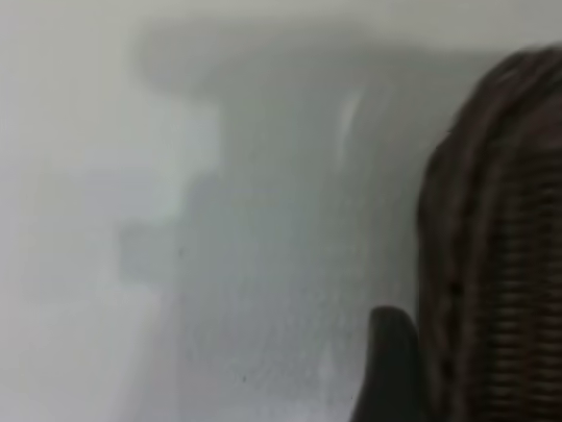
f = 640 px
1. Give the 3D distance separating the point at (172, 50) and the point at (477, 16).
12.9cm
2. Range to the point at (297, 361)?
28.9cm
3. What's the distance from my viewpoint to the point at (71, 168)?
26.8cm
